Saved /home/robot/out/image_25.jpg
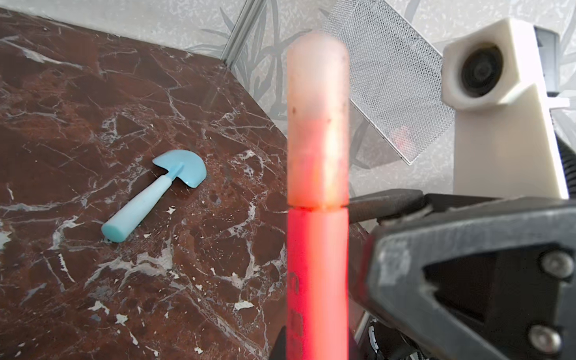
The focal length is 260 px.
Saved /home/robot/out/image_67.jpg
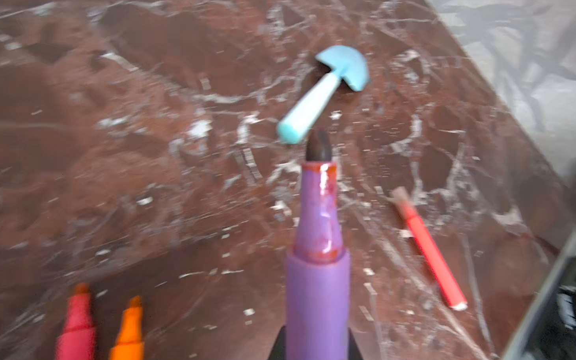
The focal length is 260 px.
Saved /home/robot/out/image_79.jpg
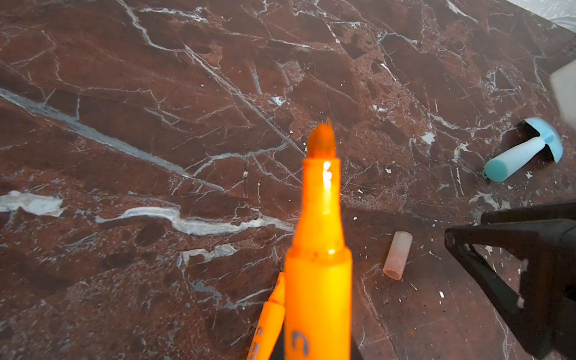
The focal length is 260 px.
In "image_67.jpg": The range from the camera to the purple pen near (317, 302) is 2 in.
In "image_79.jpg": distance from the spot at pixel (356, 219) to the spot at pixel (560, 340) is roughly 5 in
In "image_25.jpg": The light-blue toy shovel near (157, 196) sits 15 in from the camera.
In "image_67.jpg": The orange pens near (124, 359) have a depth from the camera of 7 in.
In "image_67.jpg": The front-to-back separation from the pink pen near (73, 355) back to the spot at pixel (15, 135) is 2 in.
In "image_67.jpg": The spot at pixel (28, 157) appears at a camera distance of 8 in.
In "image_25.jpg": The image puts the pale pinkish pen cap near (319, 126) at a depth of 2 in.
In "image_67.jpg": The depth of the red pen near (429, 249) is 11 in.
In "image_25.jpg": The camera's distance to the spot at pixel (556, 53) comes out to 4 in.
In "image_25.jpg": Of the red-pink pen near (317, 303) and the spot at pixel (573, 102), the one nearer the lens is the red-pink pen near (317, 303).
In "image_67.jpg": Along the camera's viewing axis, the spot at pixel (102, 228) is 8 in out.
